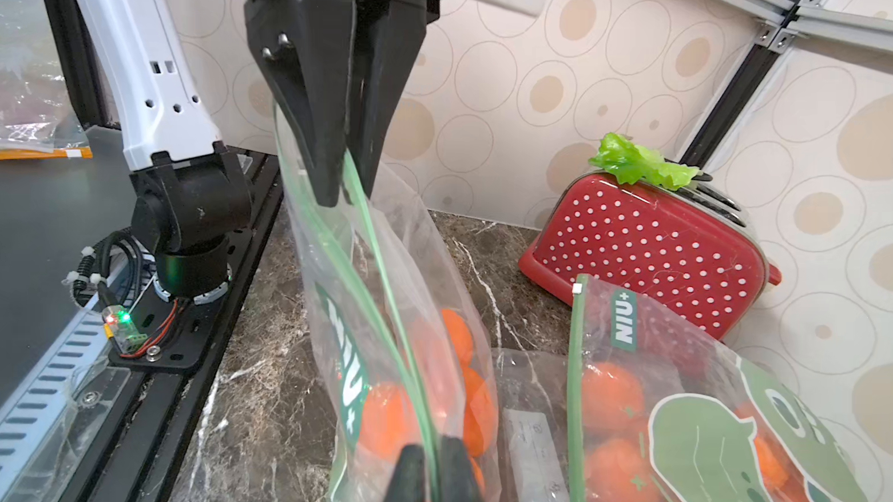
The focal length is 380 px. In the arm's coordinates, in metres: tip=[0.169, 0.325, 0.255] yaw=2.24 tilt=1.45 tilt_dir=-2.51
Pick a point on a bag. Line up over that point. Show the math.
Bag: at (713, 478)
Spot straight below the gripper: below the image
Error right in the image ~ 0.279 m
Error up in the image ~ 0.107 m
Image right, in the arm's axes = (cos(yaw), sin(yaw)) = (cos(2.24), sin(2.24)) = (-0.620, 0.784)
Image up, in the arm's axes = (-sin(yaw), cos(yaw)) = (-0.784, -0.620)
Move = error right * image right + error up * image up = 0.279 * (-0.620, 0.784) + 0.107 * (-0.784, -0.620) = (-0.257, 0.152) m
Goal = tip + move = (0.169, 0.325) + (-0.257, 0.152) = (-0.088, 0.477) m
Length of the move = sqrt((-0.257)**2 + 0.152**2) = 0.299 m
Lined up already (within 0.02 m)? 0.299 >= 0.02, so no
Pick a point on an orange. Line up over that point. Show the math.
Orange: at (610, 385)
Spot straight below the gripper: below the image
Error right in the image ~ 0.221 m
Error up in the image ~ 0.181 m
Image right, in the arm's axes = (cos(yaw), sin(yaw)) = (cos(2.24), sin(2.24)) = (-0.620, 0.784)
Image up, in the arm's axes = (-sin(yaw), cos(yaw)) = (-0.784, -0.620)
Move = error right * image right + error up * image up = 0.221 * (-0.620, 0.784) + 0.181 * (-0.784, -0.620) = (-0.279, 0.061) m
Goal = tip + move = (0.169, 0.325) + (-0.279, 0.061) = (-0.110, 0.386) m
Length of the move = sqrt((-0.279)**2 + 0.061**2) = 0.286 m
Lined up already (within 0.02 m)? 0.286 >= 0.02, so no
